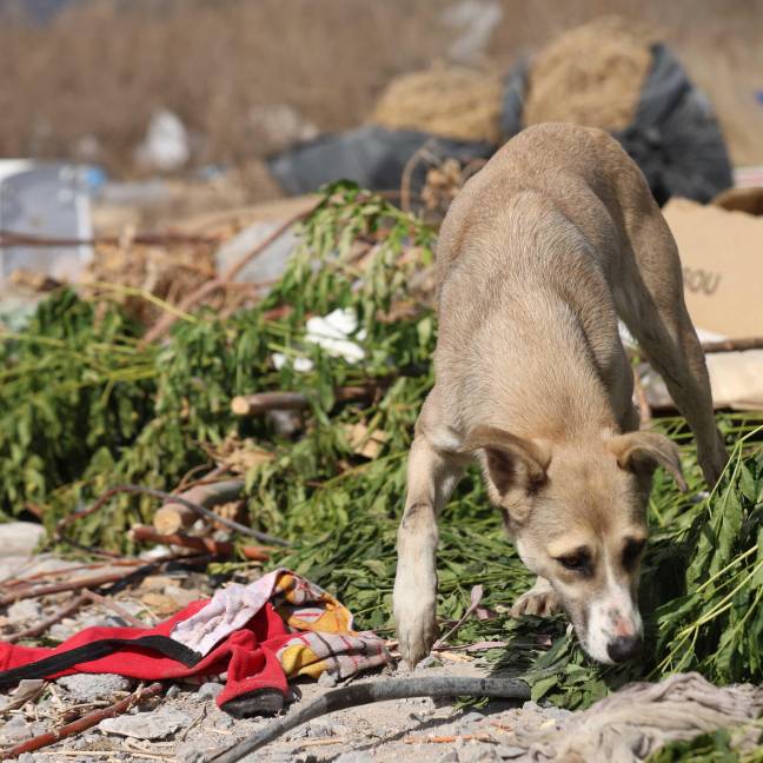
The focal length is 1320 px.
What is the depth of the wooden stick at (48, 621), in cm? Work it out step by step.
Endpoints: (11, 643), (90, 595)
Actual size ≈ 38.1 cm
Apparent size = √((90 − 11)² + (643 − 595)²) = 92 px
Distance from the camera = focal length × actual size / apparent size = 1320 × 38.1 / 92 = 546.7 cm
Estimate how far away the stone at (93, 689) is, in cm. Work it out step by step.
Endpoints: (60, 687), (132, 684)
Actual size ≈ 25.0 cm
Apparent size = √((132 − 60)² + (687 − 684)²) = 72 px
Distance from the camera = focal length × actual size / apparent size = 1320 × 25.0 / 72 = 458.3 cm
